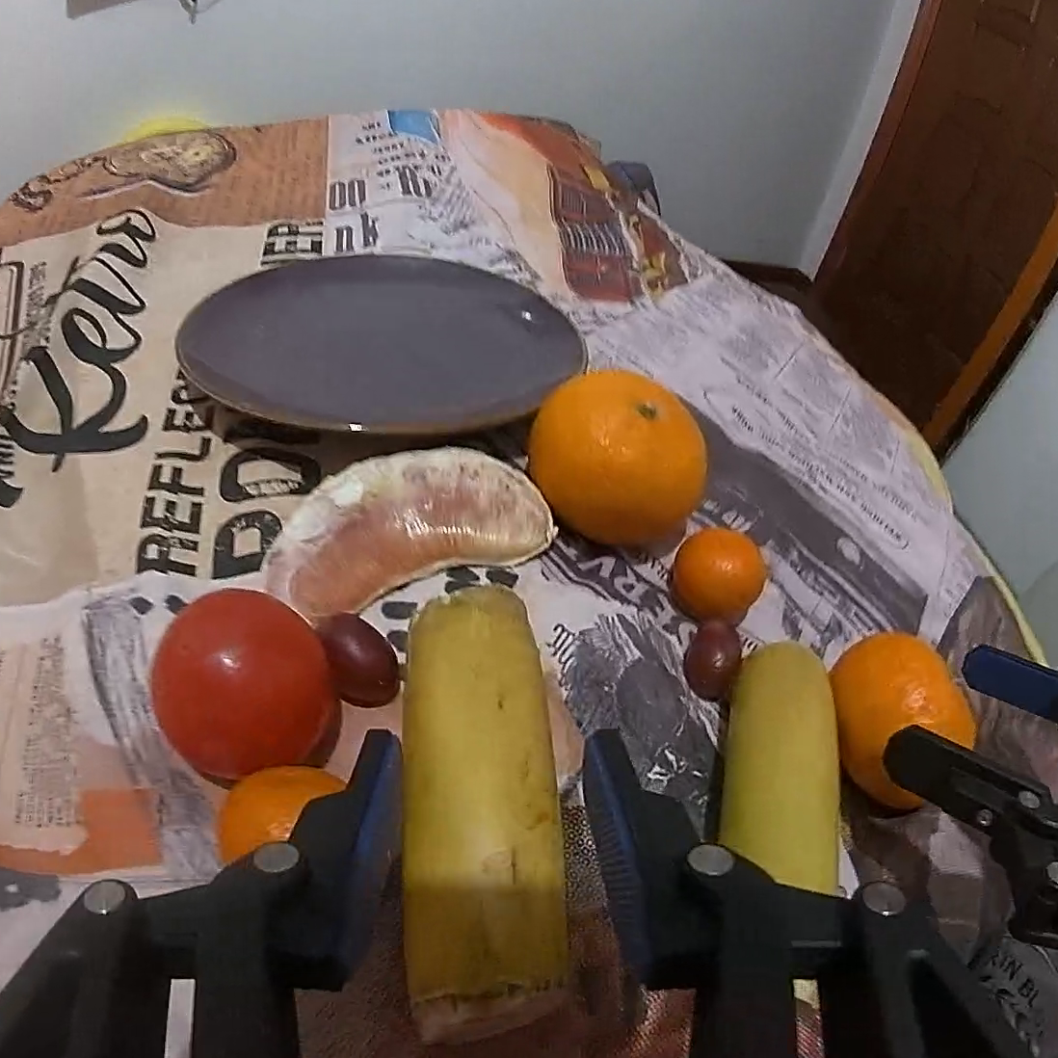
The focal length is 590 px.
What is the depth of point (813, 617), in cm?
21.6
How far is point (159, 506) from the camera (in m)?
0.191
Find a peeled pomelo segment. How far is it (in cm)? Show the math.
Pixel: (389, 520)
Opposite edges: (380, 456), (416, 578)
Size in the image = √((416 - 380)² + (578 - 456)²) = 127 px
True size ≈ 4.3 cm
Depth = focal length · true size / size in the image = 590 · 4.3 / 127 = 20.0 cm
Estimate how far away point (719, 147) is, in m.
1.297
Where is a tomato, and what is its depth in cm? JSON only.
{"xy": [245, 699], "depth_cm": 12.8}
